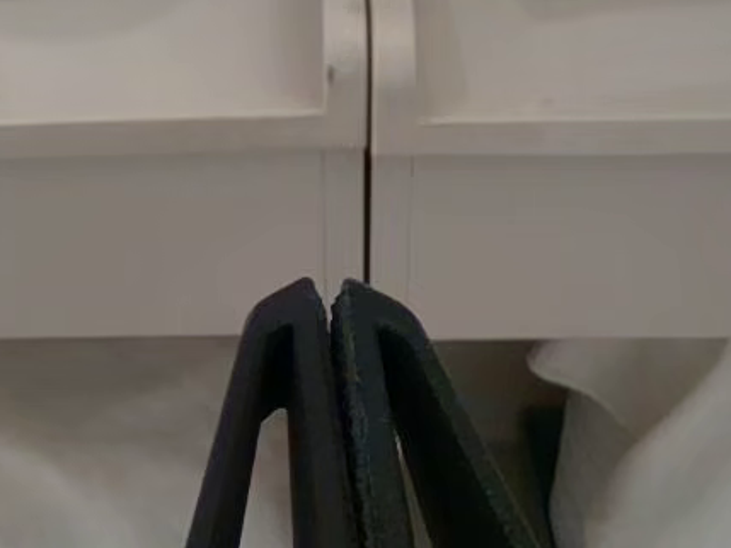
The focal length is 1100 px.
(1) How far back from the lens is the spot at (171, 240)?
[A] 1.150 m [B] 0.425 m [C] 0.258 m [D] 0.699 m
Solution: [B]
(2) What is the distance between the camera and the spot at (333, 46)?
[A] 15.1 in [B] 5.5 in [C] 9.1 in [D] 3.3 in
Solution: [A]
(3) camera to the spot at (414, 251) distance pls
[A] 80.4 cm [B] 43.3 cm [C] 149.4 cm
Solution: [B]
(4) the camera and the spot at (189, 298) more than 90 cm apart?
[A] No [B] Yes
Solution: [A]
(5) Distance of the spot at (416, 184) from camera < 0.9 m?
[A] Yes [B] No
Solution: [A]
